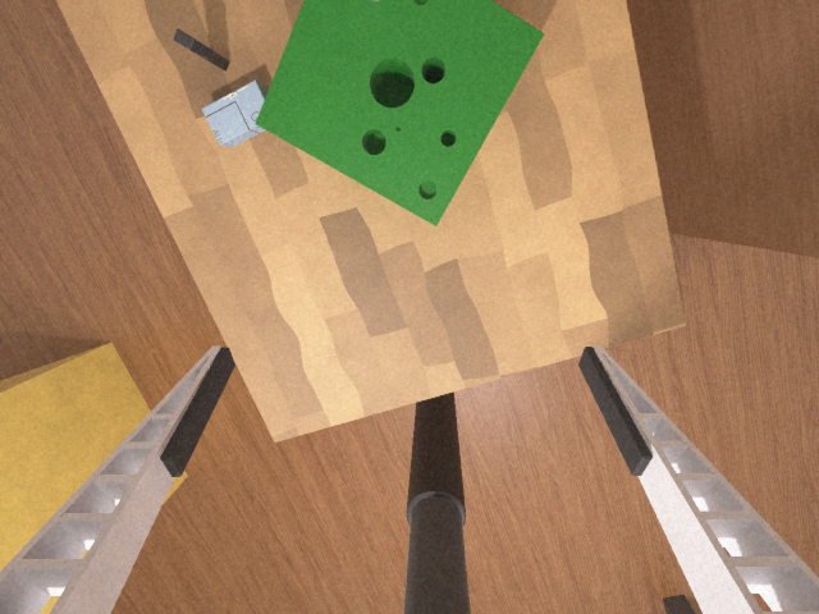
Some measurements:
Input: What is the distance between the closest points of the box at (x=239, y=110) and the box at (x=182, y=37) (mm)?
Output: 33 millimeters.
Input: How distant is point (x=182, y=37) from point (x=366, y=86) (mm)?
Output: 189 millimeters.
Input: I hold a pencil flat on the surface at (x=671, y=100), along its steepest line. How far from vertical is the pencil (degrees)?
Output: 0°.
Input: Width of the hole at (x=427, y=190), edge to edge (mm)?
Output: 19 millimeters.
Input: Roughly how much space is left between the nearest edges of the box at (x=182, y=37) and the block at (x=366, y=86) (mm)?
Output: 87 millimeters.
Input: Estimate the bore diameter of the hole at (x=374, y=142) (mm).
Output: 24 millimeters.
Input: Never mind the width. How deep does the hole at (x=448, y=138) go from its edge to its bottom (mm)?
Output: 18 millimeters.
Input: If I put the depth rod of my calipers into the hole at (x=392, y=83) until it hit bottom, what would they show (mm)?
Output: 55 millimeters.
